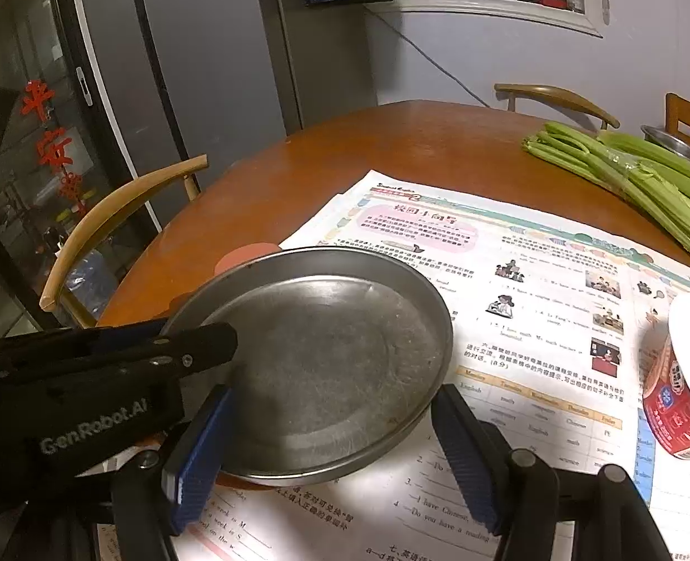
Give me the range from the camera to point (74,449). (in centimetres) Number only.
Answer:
5.0
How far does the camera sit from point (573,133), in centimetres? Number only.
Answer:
35.3
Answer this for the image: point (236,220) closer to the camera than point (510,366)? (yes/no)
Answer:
no
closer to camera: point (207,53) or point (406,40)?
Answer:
point (207,53)
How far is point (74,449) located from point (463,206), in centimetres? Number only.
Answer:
33.5
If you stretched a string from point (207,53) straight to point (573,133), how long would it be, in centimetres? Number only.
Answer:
91.8
